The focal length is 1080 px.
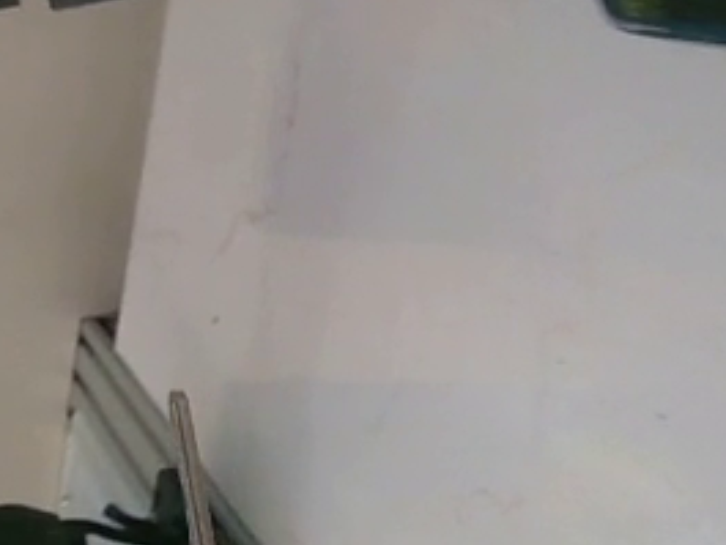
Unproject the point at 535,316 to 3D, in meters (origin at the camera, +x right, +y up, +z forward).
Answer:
(0.053, -0.014, 0.350)

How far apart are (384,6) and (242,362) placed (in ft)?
0.650

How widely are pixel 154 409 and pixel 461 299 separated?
12.34 inches

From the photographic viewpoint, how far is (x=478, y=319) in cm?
37.7

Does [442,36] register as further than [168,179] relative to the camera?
No

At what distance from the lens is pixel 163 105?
2.189 feet

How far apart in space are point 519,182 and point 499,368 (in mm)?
62

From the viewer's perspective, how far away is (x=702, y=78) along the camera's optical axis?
0.976ft

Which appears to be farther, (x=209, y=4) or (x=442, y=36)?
(x=209, y=4)

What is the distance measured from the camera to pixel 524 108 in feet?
1.184

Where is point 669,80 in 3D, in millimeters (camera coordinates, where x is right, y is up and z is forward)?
(83, 53, 308)

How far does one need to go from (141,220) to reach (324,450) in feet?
0.936

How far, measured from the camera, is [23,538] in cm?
46.8

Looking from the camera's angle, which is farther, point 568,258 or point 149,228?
point 149,228

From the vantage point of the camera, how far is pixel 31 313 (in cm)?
76.2

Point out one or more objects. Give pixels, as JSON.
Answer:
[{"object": "key", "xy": [198, 510]}]

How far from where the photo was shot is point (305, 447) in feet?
1.573

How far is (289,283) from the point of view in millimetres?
502
